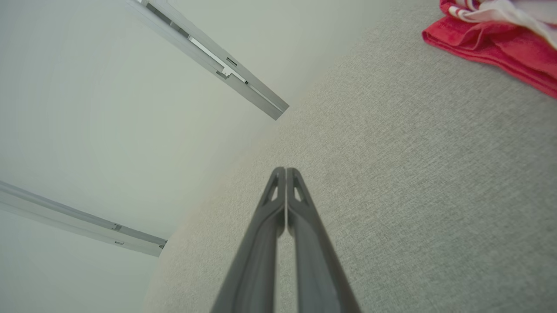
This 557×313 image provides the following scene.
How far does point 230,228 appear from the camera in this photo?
0.345m

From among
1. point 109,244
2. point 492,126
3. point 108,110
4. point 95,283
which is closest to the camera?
point 492,126

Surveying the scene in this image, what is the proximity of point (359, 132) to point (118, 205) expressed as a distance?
1201 mm

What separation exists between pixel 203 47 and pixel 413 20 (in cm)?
55.6

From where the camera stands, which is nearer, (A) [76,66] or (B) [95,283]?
(A) [76,66]

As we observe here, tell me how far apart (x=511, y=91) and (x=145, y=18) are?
2.503 ft

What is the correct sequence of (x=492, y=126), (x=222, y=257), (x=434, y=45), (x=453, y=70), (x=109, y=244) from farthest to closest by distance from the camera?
1. (x=109, y=244)
2. (x=222, y=257)
3. (x=434, y=45)
4. (x=453, y=70)
5. (x=492, y=126)

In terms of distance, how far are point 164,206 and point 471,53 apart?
1.185 meters

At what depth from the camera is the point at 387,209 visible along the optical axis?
0.173 meters

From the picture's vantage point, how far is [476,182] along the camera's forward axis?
5.43 inches

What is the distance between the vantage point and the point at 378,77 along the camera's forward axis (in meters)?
0.259

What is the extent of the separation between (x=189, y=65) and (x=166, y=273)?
1.890ft

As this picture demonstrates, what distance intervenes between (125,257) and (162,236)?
0.623 feet

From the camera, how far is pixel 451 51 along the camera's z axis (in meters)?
0.195

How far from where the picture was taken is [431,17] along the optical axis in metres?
0.243

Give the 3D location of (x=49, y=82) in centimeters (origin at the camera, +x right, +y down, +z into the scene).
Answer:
(-73.8, -24.0, 65.7)

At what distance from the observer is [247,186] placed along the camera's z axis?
37.7 cm

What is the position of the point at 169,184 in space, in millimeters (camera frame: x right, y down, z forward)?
(-484, 128, 966)

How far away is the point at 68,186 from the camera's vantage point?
3.063 feet

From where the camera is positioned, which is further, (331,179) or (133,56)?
(133,56)

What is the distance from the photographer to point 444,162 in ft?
0.518

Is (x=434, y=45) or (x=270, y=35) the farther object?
(x=270, y=35)

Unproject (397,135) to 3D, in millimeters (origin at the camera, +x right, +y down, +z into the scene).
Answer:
(111, -19, 198)
